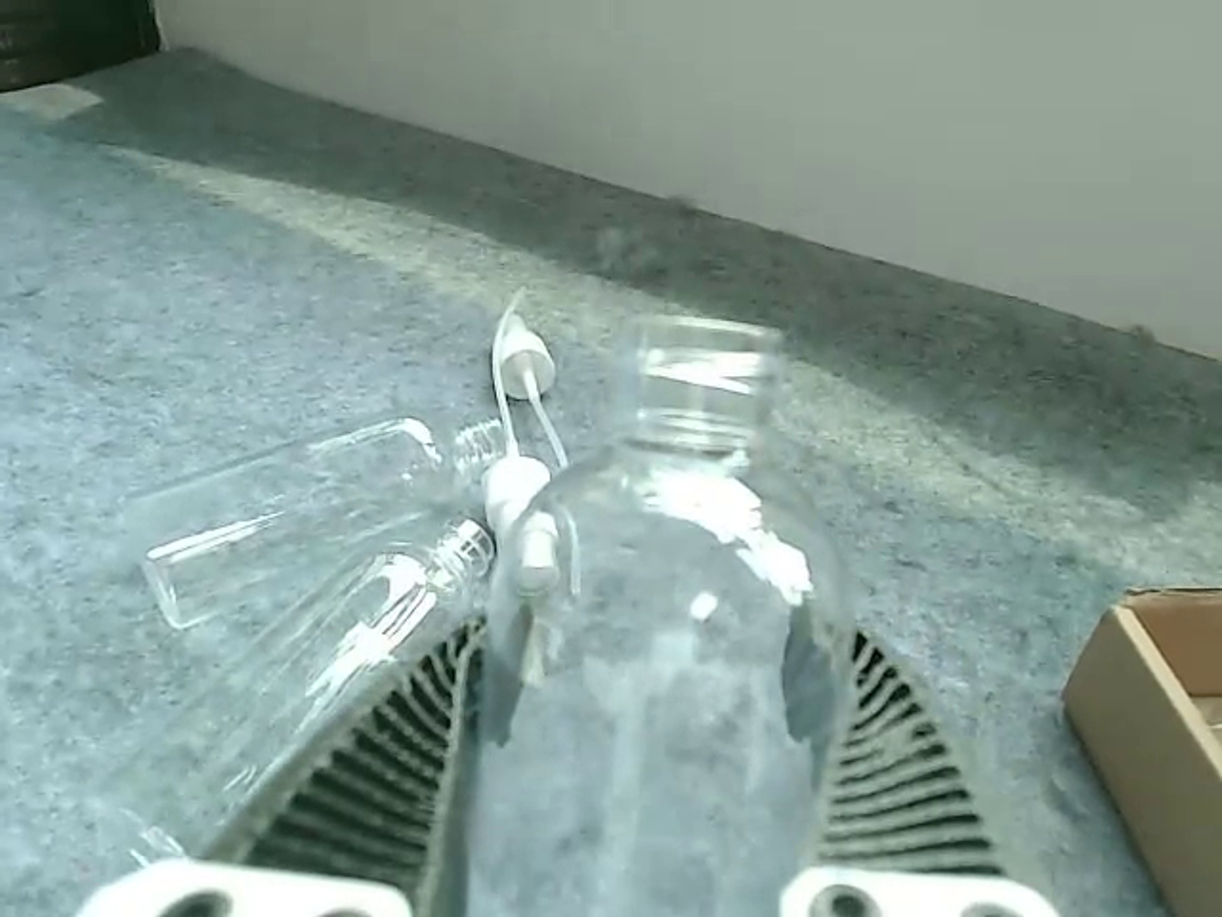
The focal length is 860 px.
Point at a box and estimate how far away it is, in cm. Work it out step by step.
Pixel: (1165, 707)
Endpoints: (1141, 591), (1141, 858)
Span in the image = 858 - 591 = 267 px
Real span ≈ 6.6 cm
Depth = focal length × real span / span in the image = 860 × 6.6 / 267 = 21.3 cm
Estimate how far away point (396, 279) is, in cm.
41.2
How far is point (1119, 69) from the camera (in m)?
0.357
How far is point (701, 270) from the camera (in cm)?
43.8
